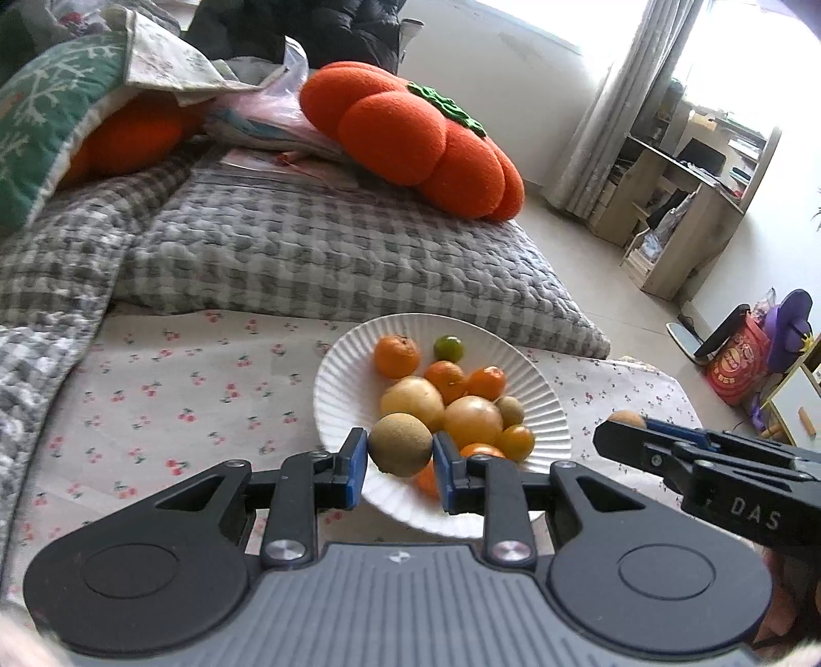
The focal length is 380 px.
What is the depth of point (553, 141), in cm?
204.6
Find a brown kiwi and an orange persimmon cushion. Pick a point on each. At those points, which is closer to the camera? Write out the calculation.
Brown kiwi: at (401, 444), depth ≈ 14.4 cm
Orange persimmon cushion: at (411, 139), depth ≈ 38.9 cm
Comparison: 14.4 < 38.9
Answer: brown kiwi
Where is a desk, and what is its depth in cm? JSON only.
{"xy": [688, 206], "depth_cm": 137.3}
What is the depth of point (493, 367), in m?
0.357
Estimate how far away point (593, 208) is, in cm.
210.7
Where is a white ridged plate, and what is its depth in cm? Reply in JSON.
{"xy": [339, 390], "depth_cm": 28.8}
